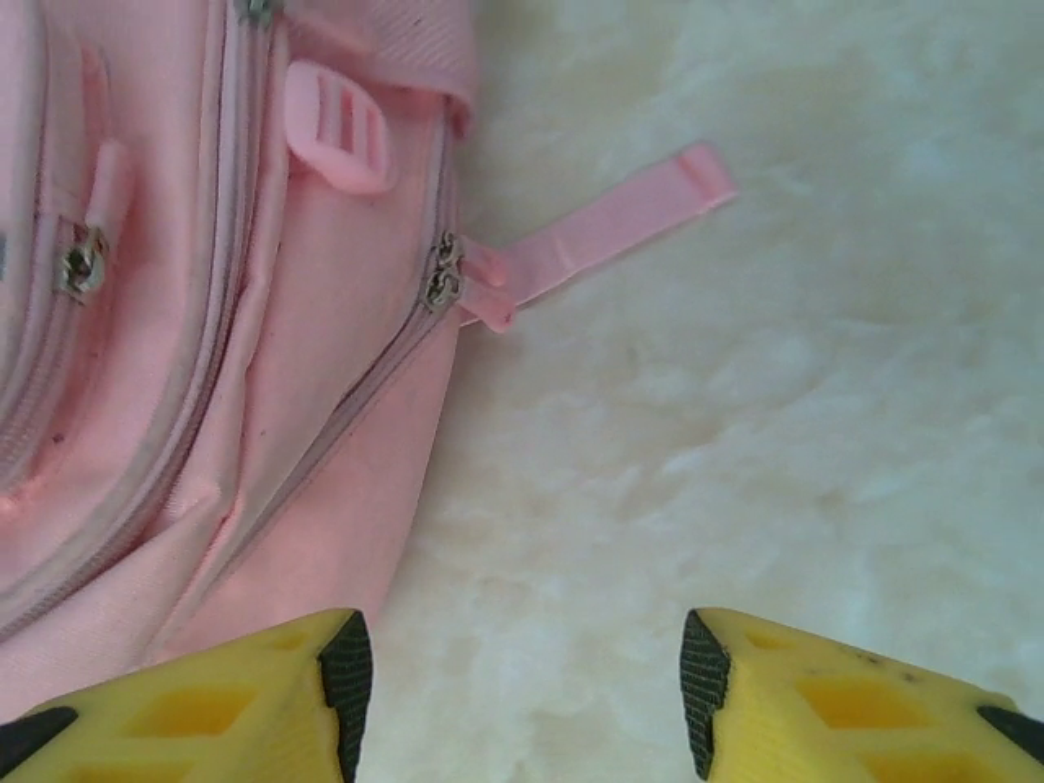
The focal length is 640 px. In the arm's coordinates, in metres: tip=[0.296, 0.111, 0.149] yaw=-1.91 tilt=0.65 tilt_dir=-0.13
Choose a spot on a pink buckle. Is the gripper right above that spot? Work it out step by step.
Pink buckle: at (340, 129)
Where the gripper would land: (585, 567)
Error right in the image ≈ -0.053 m
Error up in the image ≈ 0.114 m
Image right, in the arm's axes = (cos(yaw), sin(yaw)) = (cos(-1.91), sin(-1.91)) = (-0.333, -0.943)
Image up, in the arm's axes = (-sin(yaw), cos(yaw)) = (0.943, -0.333)
Move = error right * image right + error up * image up = -0.053 * (-0.333, -0.943) + 0.114 * (0.943, -0.333) = (0.125, 0.012) m
Goal = tip + move = (0.296, 0.111) + (0.125, 0.012) = (0.421, 0.123) m
Length of the move = sqrt(0.125^2 + 0.012^2) = 0.126 m
Lined up (within 0.02 m)? 0.126 >= 0.02, so no
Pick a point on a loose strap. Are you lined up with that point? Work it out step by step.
Loose strap: at (612, 237)
Where the gripper would land: (585, 567)
Error right in the image ≈ 0.014 m
Error up in the image ≈ 0.128 m
Image right, in the arm's axes = (cos(yaw), sin(yaw)) = (cos(-1.91), sin(-1.91)) = (-0.333, -0.943)
Image up, in the arm's axes = (-sin(yaw), cos(yaw)) = (0.943, -0.333)
Move = error right * image right + error up * image up = 0.014 * (-0.333, -0.943) + 0.128 * (0.943, -0.333) = (0.116, -0.056) m
Goal = tip + move = (0.296, 0.111) + (0.116, -0.056) = (0.412, 0.055) m
Length of the move = sqrt(0.116^2 + (-0.056)^2) = 0.129 m
Lined up (within 0.02 m)? 0.129 >= 0.02, so no
